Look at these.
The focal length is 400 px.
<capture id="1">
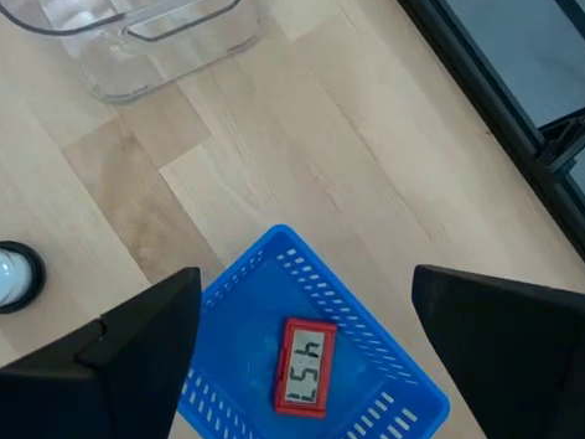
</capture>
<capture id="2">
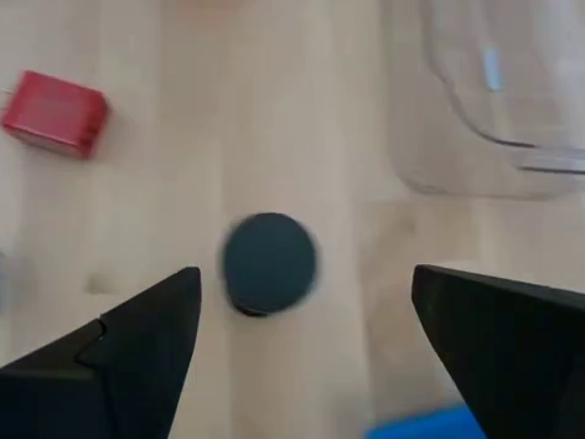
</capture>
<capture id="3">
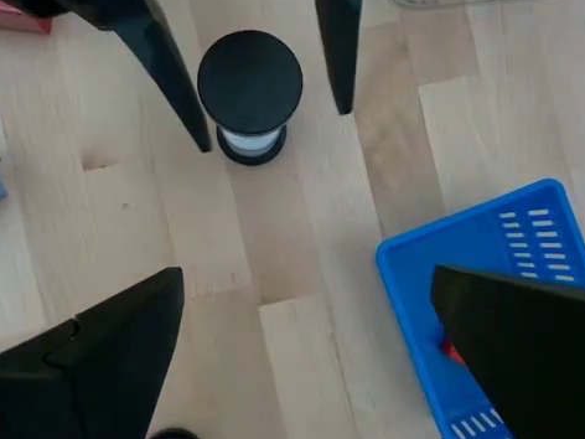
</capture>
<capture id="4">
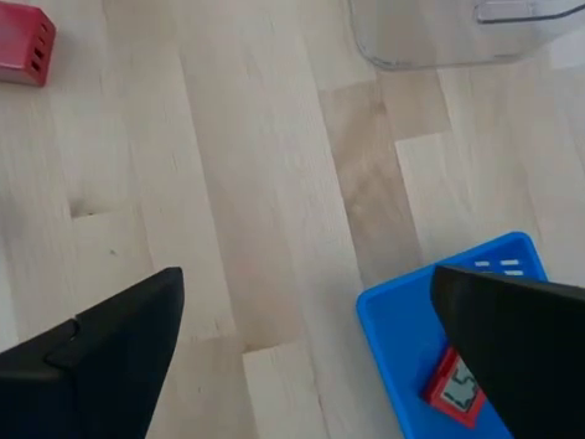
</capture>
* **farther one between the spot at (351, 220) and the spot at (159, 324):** spot at (351, 220)
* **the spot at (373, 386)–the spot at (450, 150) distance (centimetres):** 18.0
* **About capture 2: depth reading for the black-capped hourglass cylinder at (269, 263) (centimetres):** 18.4
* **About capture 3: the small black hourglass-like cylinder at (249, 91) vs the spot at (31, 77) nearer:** small black hourglass-like cylinder at (249, 91)
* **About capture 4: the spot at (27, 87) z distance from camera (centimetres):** 27.2
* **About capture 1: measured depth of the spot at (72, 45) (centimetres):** 28.0
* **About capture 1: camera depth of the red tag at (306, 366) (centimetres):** 27.1
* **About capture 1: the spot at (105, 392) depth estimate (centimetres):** 5.8
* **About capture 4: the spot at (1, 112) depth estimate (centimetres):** 26.8
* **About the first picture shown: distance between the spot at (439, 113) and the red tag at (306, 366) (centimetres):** 22.3
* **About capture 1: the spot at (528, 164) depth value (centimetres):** 32.5
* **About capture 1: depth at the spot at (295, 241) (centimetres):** 23.7
